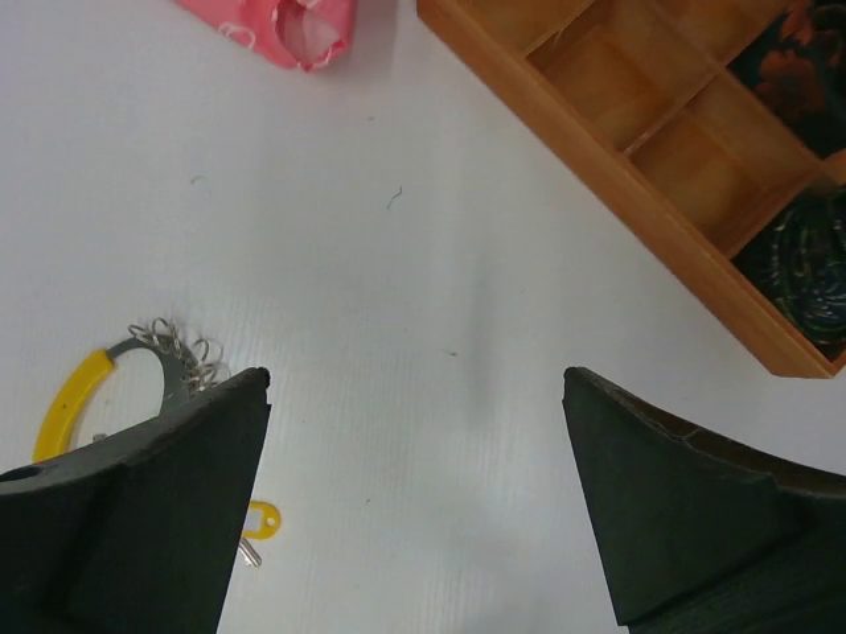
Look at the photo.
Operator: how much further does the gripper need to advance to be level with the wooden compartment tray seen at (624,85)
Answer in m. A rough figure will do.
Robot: 0.26
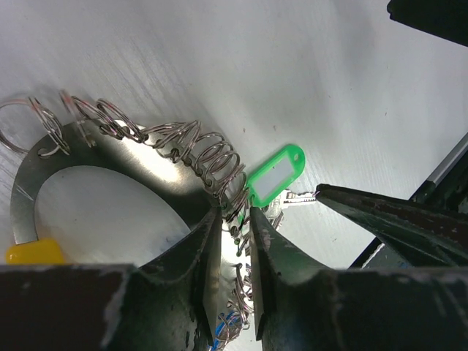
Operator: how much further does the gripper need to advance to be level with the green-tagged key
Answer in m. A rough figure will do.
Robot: 0.03
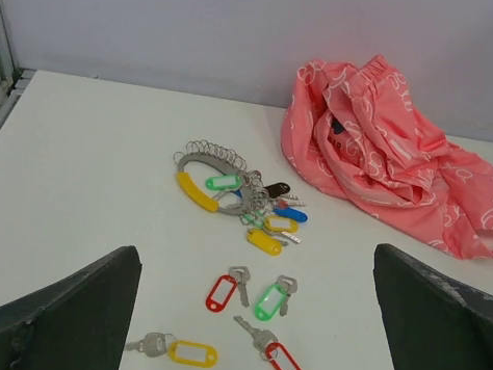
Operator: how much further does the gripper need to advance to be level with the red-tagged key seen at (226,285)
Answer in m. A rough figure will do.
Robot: 0.14
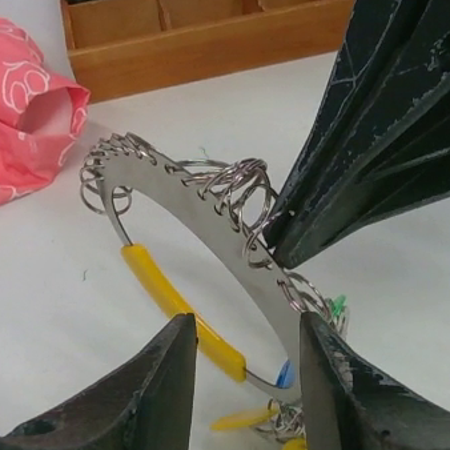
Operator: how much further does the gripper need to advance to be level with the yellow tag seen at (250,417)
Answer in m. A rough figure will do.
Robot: 0.03
